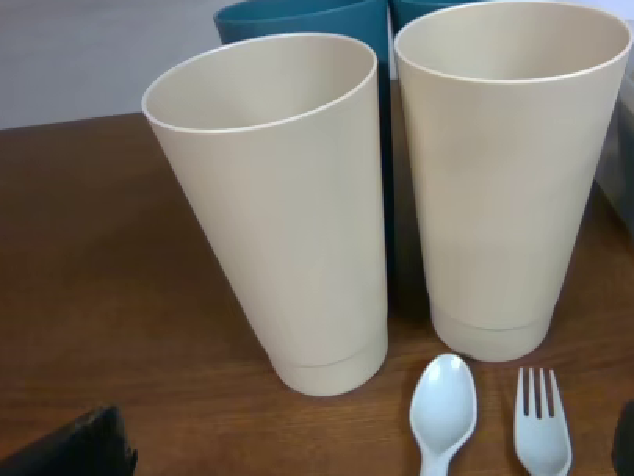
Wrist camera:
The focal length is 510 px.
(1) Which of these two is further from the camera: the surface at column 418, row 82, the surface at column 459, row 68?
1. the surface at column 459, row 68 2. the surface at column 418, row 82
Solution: 1
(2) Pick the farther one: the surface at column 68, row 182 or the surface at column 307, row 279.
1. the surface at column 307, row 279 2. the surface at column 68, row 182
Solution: 2
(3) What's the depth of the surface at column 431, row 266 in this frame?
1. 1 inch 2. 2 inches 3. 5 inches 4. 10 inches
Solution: 4
